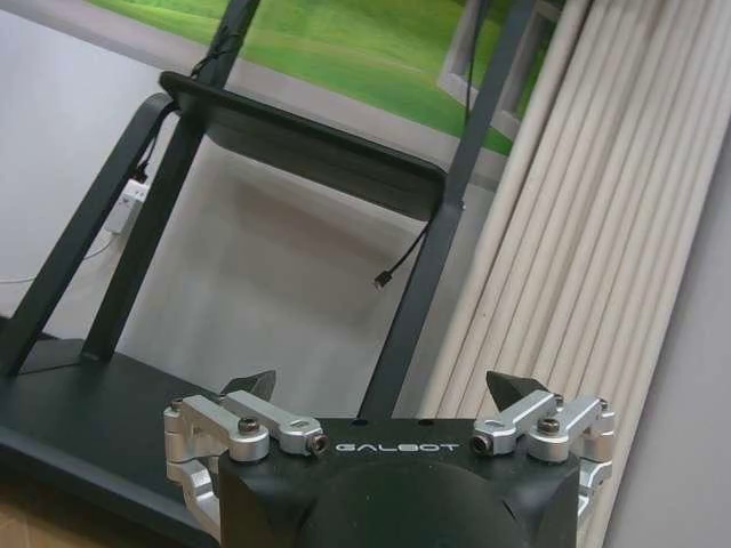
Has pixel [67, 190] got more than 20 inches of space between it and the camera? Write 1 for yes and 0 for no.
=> 1
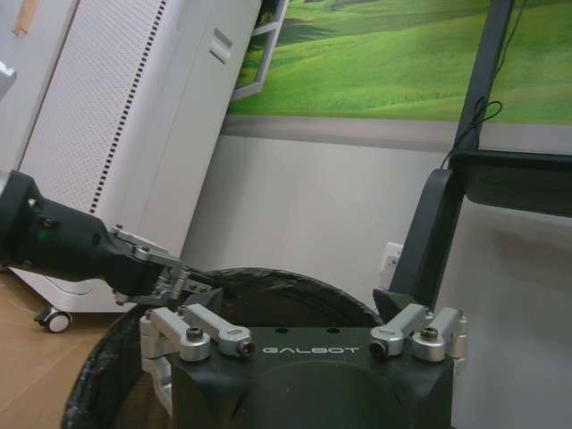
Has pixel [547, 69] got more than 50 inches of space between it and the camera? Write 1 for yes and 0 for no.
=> 0
